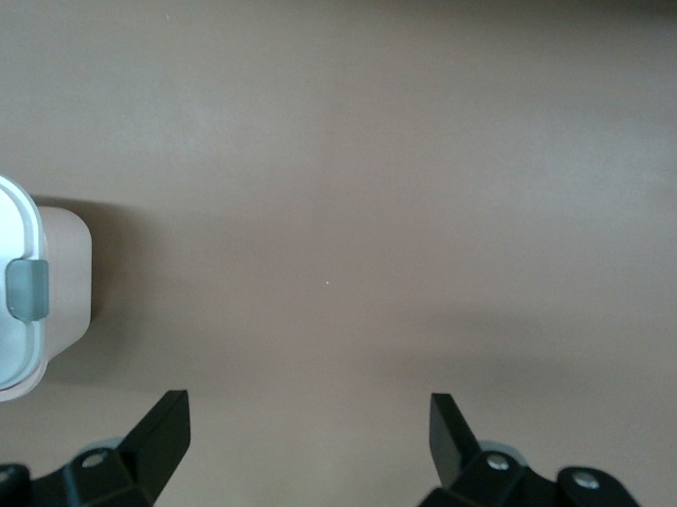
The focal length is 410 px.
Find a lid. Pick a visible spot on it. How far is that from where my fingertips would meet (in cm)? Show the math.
Where the fingertips would meet: pixel (314, 403), depth ≈ 16.4 cm
Lid: pixel (24, 277), depth ≈ 41.8 cm
Ahead = object depth - fingertip depth = 41.8 - 16.4 = 25.4 cm
Right of the fingertips ≈ -31.5 cm
Down from the fingertips ≈ -3.7 cm
Distance = √(ahead² + right² + down²) = √(25.4² + (-31.5)² + (-3.7)²) = 40.6 cm
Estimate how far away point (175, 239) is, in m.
0.58
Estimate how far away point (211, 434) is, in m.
0.62
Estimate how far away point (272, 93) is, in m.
0.55
